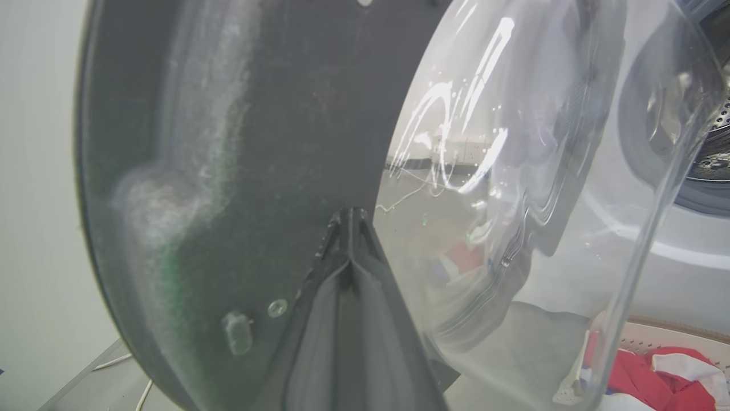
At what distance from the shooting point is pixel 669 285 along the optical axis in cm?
41.8

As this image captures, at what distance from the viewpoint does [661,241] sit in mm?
401

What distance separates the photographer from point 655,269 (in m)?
0.42
